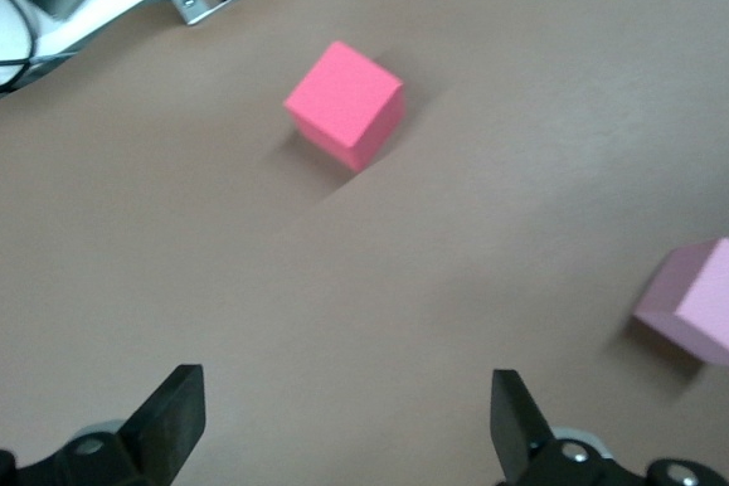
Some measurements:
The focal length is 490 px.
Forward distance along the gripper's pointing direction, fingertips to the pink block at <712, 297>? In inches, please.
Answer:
5.2 in
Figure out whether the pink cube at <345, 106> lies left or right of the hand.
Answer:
left
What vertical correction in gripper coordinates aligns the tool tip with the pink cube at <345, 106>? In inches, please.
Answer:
up 4.7 in
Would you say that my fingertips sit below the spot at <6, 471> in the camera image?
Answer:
no
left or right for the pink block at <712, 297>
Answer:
right
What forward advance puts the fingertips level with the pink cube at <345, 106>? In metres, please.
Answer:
0.187 m
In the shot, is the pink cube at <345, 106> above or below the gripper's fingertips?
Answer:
above
